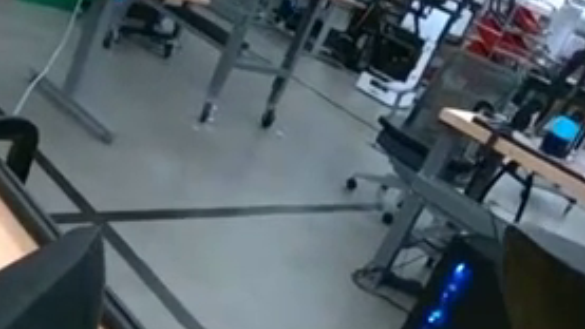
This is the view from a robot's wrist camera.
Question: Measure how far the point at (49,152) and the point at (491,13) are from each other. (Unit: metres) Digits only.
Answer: 3.49

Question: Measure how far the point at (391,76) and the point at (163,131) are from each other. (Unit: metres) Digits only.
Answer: 2.61

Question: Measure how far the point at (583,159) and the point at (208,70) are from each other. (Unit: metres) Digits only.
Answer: 2.99

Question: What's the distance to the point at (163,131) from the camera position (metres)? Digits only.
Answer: 3.53

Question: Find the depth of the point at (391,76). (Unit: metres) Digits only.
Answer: 5.62

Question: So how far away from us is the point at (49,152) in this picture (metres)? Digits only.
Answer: 2.77

